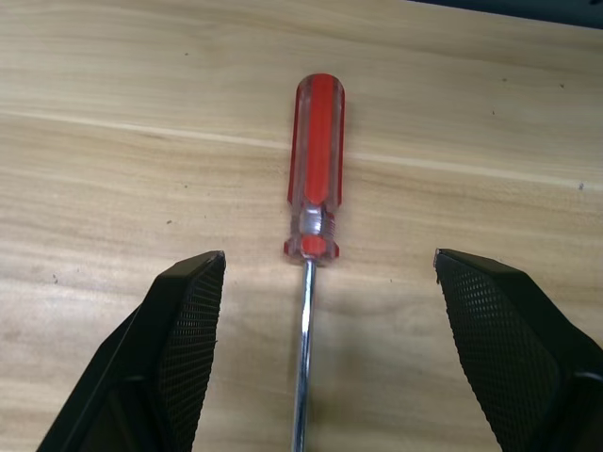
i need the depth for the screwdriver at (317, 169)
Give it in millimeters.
It's about 158 mm away.
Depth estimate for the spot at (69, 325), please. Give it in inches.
Around 5.9 in.
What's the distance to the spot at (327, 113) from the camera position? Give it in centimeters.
Somewhere near 16.5 cm.
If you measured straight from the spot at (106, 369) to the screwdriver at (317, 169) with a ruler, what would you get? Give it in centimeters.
It comes to 11.5 cm.
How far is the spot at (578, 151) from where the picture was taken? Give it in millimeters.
It's 191 mm away.
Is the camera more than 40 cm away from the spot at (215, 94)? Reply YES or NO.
NO
